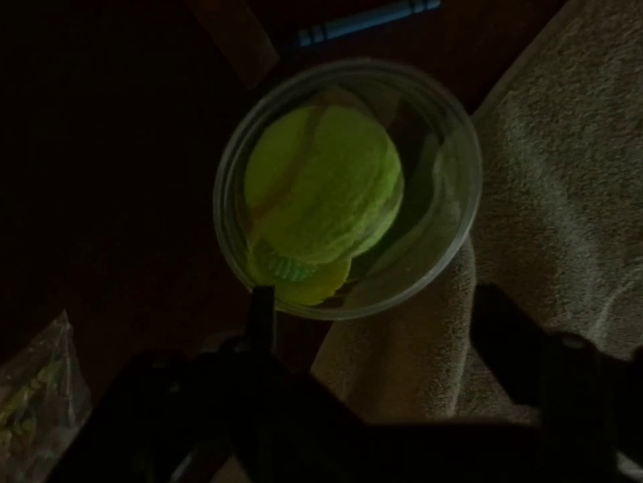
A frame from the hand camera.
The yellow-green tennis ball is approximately 2 in in width.
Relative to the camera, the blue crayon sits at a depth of 10 in.
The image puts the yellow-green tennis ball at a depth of 7 in.
